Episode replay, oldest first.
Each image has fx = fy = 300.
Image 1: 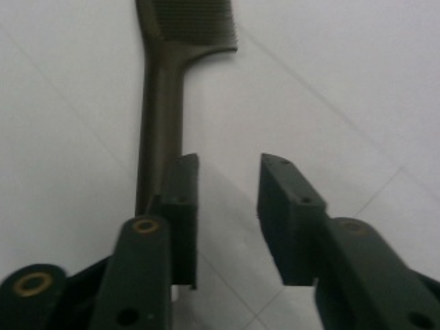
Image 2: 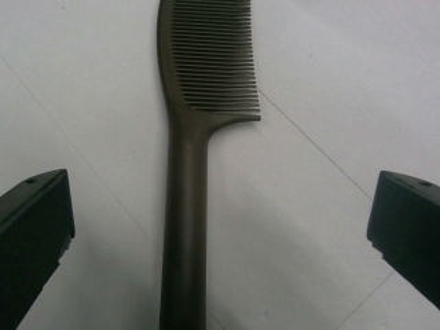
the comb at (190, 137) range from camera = 5.5in.
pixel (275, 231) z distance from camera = 5.7in.
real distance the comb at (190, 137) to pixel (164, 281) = 2.6in.
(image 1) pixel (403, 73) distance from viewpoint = 6.0in.
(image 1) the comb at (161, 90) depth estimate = 5.4in.
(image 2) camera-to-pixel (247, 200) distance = 5.8in.
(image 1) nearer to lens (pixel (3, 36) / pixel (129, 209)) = Pixel (129, 209).
